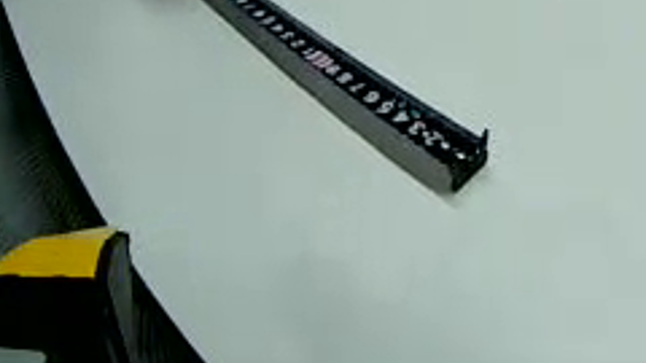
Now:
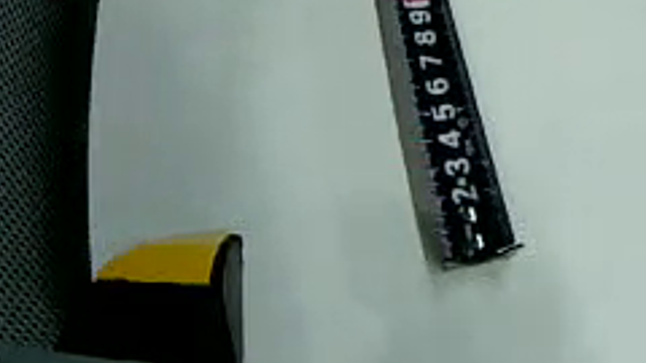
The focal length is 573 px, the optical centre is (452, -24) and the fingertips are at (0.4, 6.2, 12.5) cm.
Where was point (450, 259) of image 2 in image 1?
[456, 184]
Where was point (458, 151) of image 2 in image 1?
[411, 120]
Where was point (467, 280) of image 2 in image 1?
[472, 190]
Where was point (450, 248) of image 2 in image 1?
[447, 168]
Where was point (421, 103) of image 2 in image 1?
[368, 108]
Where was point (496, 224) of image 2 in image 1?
[467, 141]
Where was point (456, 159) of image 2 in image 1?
[413, 125]
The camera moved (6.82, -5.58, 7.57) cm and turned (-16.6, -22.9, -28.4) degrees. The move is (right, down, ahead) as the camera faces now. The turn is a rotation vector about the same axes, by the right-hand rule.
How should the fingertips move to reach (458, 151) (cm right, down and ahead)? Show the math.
Match in image 1: (411, 120)
Lens distortion: small
Corrected for the turn = (411, 120) rotated by (16.6, 22.9, 28.4) degrees = (612, -22)
Parallax in y = -22 - 151 = -173 px
Pixels from centre = -22 - (-24) = 2 px
Depth = (focal length · move down - pixels from centre · move ahead) / parallax = (573 · (-5.58) - 2 · 7.57) / (-173) = (-3197.34 - 15.14) / (-173) = -3212.48 / (-173) = 18.6 cm
Right of the camera ≈ 0.2 cm
Down from the camera ≈ 5.9 cm
From the fingertips = (right, down, depth) - fingertips = (0.2, 5.9, 18.6) - (0.4, 6.2, 12.5) = (-0.2, -0.3, 6.1) cm
Between the fingers? no
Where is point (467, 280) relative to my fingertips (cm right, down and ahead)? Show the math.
Match in image 1: (472, 190)
Lens distortion: too large to triangulate
Estimated depth ≈ 16.6 cm
Right of the camera ≈ 0.5 cm
Down from the camera ≈ 9.8 cm
From the fingertips = (right, down, depth) - fingertips = (0.5, 9.8, 16.6) - (0.4, 6.2, 12.5) = (0.1, 3.6, 4.1) cm
Between the fingers? no
